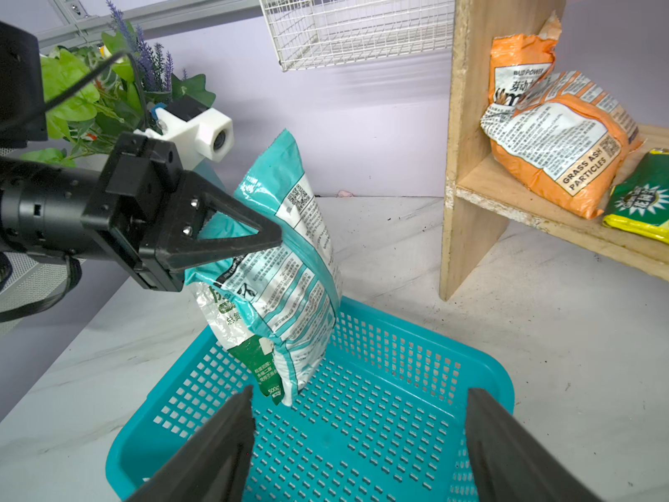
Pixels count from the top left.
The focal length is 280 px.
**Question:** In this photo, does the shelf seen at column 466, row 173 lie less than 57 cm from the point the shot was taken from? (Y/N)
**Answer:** Y.

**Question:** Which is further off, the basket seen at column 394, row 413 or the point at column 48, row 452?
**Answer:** The point at column 48, row 452.

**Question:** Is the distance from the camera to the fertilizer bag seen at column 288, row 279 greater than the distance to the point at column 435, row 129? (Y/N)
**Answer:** N.

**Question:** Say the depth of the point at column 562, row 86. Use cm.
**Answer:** About 25.2 cm.

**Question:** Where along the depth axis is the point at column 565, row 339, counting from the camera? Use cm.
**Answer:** About 36.5 cm.

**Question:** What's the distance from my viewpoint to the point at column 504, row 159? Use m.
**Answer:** About 0.259 m.

